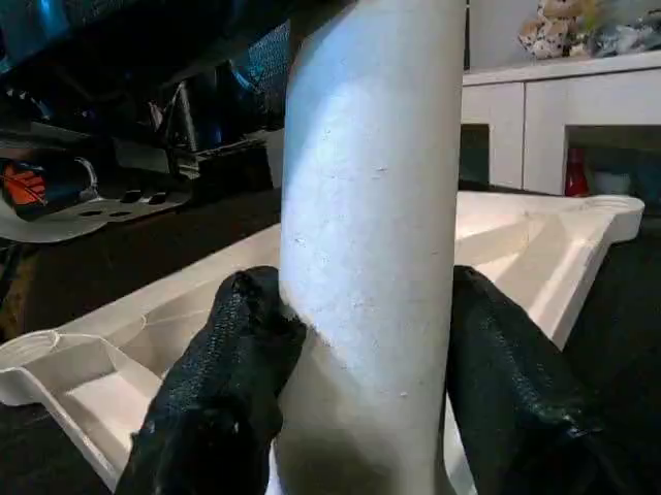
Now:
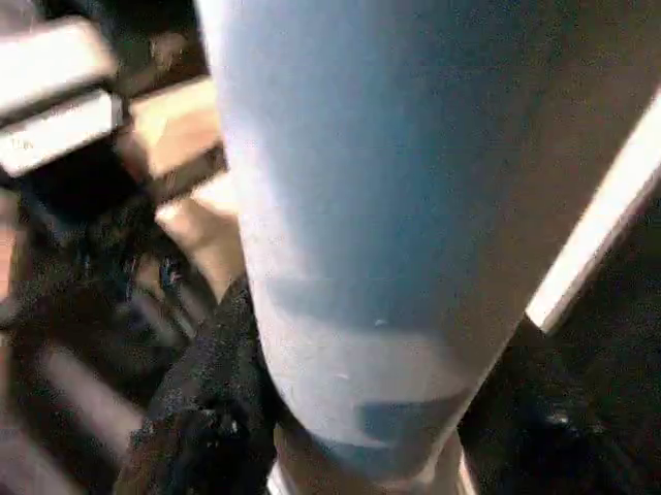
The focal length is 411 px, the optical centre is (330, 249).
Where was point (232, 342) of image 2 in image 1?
on the gripper
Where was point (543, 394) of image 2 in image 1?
on the gripper
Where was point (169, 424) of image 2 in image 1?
on the gripper
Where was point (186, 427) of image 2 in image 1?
on the gripper
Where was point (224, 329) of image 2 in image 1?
on the gripper
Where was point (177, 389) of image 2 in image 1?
on the gripper
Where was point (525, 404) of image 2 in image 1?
on the gripper
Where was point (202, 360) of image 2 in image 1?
on the gripper
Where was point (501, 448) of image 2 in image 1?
on the gripper
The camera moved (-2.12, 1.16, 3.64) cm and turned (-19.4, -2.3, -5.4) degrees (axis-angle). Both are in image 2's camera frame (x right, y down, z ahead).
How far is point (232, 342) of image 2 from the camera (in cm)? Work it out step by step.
Same point in image 1: it moves with the camera, so can't triangulate
Depth ≈ 7.9 cm
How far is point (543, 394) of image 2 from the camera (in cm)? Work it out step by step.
Same point in image 1: it moves with the camera, so can't triangulate
Depth ≈ 7.0 cm
